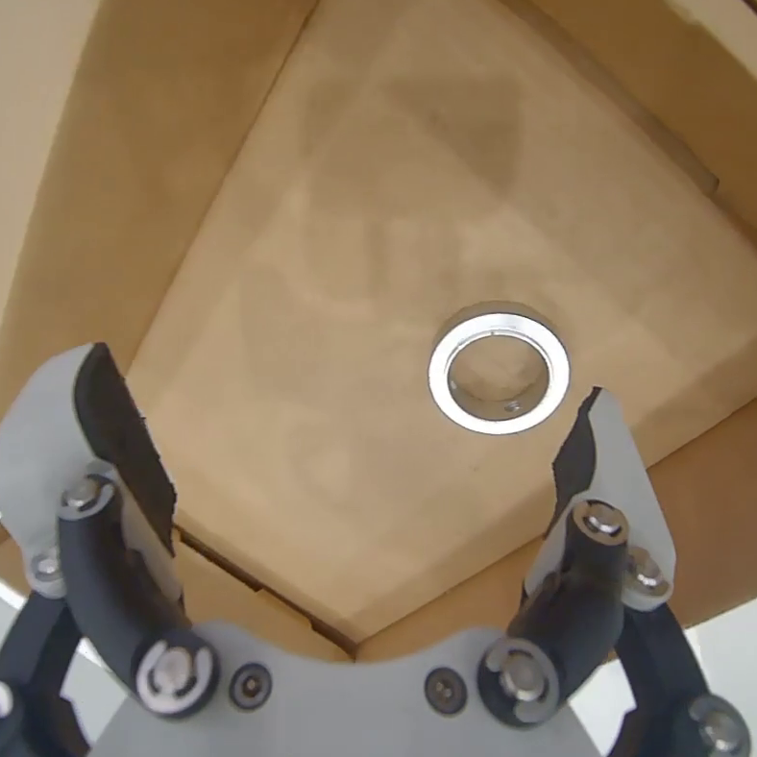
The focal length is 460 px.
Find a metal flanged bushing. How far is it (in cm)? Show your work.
Location: (509, 415)
Opposite edges: (428, 368), (569, 368)
Size in the image = 569 - 428 = 141 px
Actual size ≈ 4.9 cm
Depth = focal length × actual size / size in the image = 460 × 4.9 / 141 = 16.0 cm
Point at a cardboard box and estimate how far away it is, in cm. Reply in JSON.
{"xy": [231, 119], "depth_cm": 15.0}
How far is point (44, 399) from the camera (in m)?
0.083
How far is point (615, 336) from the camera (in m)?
0.162
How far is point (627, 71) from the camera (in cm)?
11.4
